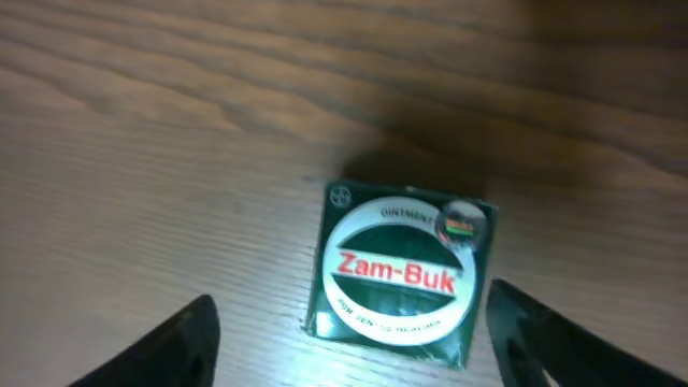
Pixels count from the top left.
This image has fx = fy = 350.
[request] Is the straight-line separation between the round white logo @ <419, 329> and the gripper's fingertips more than 30 millimeters? (Y/N)
[reply] Y
[request] In the photo, compared with the round white logo, is the small green box @ <404, 241> down or up?
[reply] up
[request] Left or right: which lateral move takes the gripper toward the small green box @ <404, 241>?
[reply] right
